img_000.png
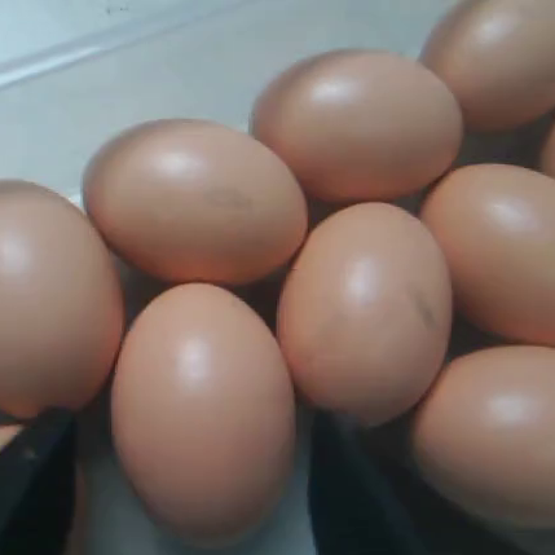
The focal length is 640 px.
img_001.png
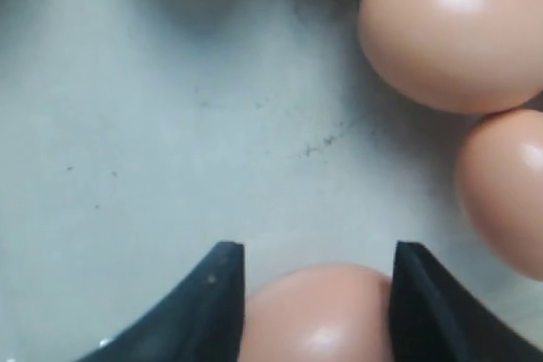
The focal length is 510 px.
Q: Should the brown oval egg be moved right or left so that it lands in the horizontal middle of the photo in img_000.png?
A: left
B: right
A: B
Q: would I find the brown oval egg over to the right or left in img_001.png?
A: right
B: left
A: A
